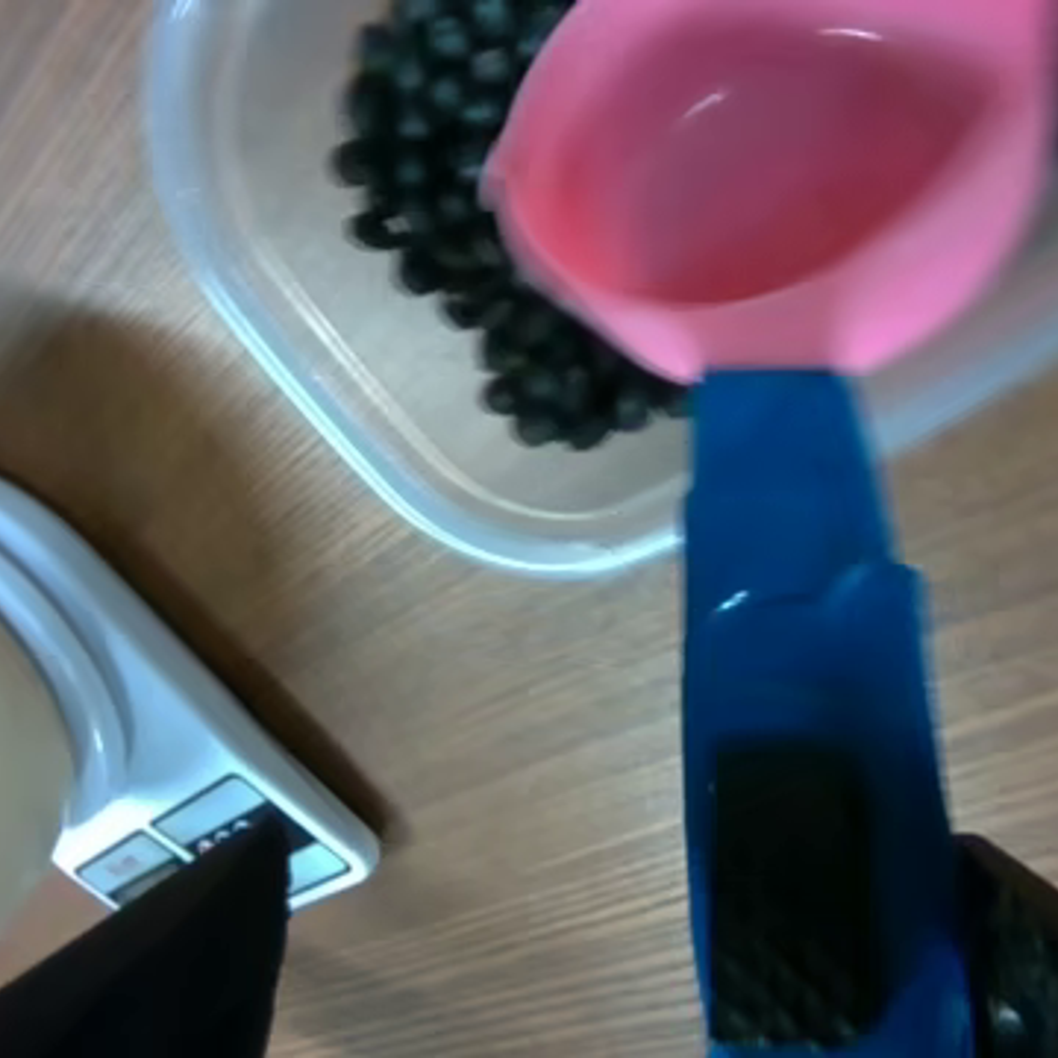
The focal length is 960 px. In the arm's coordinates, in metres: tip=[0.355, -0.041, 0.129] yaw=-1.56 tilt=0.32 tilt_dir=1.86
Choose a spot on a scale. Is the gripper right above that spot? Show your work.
Scale: at (183, 768)
Where the gripper would land: (810, 386)
Offset right in the image ≈ -0.196 m
Offset up in the image ≈ -0.156 m
Image right, in the arm's axes = (cos(yaw), sin(yaw)) = (cos(-1.56), sin(-1.56)) = (0.011, -1.000)
Image up, in the arm's axes = (-sin(yaw), cos(yaw)) = (1.000, 0.011)
Move = offset right × image right + offset up × image up = -0.196 × (0.011, -1.000) + (-0.156) × (1.000, 0.011) = (-0.158, 0.194) m
New position = tip + move = (0.355, -0.041) + (-0.158, 0.194) = (0.197, 0.153) m
Length of the move = √((-0.158)² + 0.194²) = 0.250 m
Lined up (within 0.02 m)? 0.250 ≥ 0.02, so no
